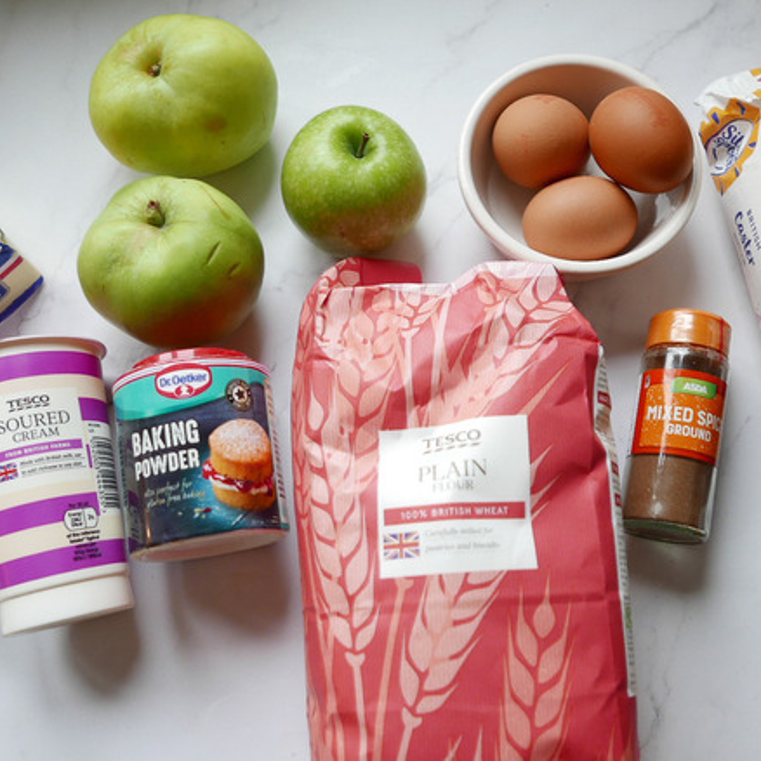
How long is the mixed spice jar at pixel column 678, row 428 in reality? A rough figure will do. Write numbers in words.
Answer: one hundred one millimetres
What does the mixed spice jar at pixel column 678, row 428 measure across? A rough figure will do. Write numbers in words.
Answer: thirty-seven millimetres
Looking at the picture, what's the actual width of the bowl of eggs at pixel column 579, row 165? A rough figure will do. Write numbers in words.
Answer: one hundred seven millimetres
Width across the white ceramic bowl at pixel column 515, row 197, please. A rough figure will do. Write numbers in words.
Answer: one hundred eight millimetres
